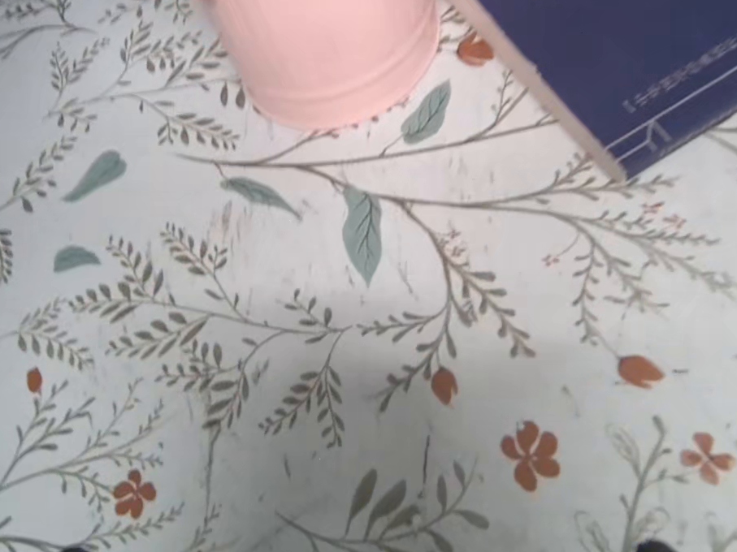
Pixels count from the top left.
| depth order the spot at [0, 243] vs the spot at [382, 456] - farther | the spot at [0, 243] |
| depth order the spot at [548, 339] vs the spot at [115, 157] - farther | the spot at [115, 157] |
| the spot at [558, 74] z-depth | 19.3 centimetres |
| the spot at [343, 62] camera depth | 19.5 centimetres |
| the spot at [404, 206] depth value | 19.8 centimetres |
